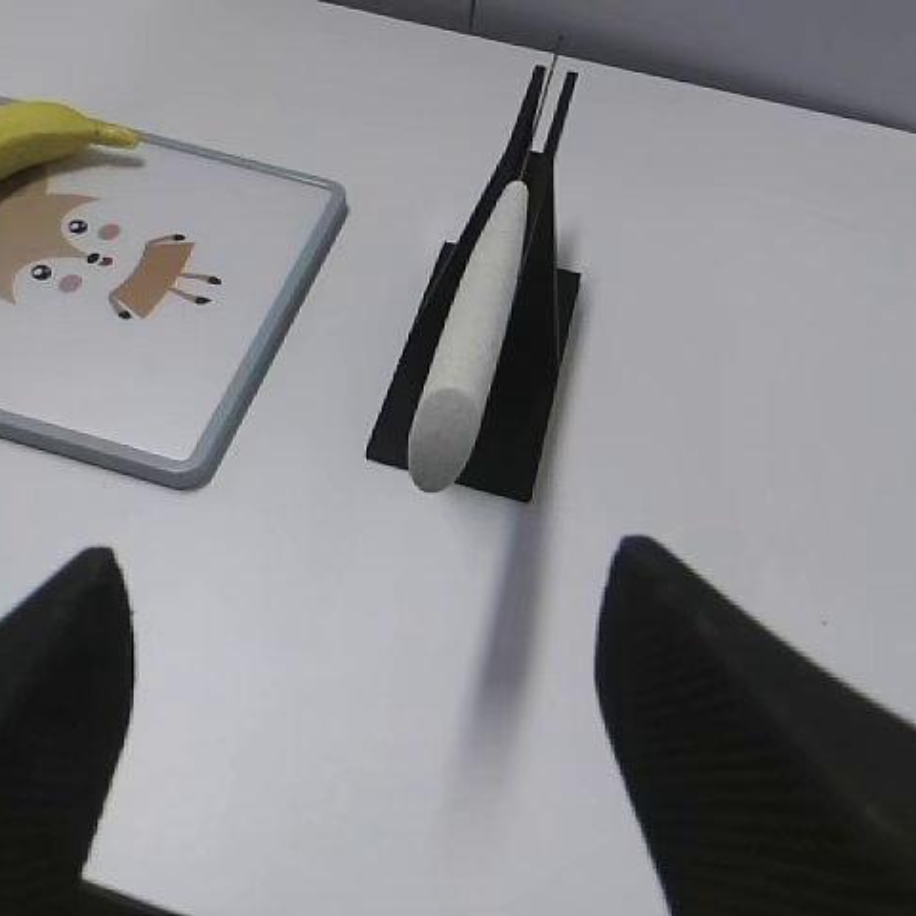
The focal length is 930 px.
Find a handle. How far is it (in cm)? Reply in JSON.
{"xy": [447, 418], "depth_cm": 26.8}
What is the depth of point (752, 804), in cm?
8.1
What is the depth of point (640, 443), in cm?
44.0
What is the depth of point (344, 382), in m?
0.450
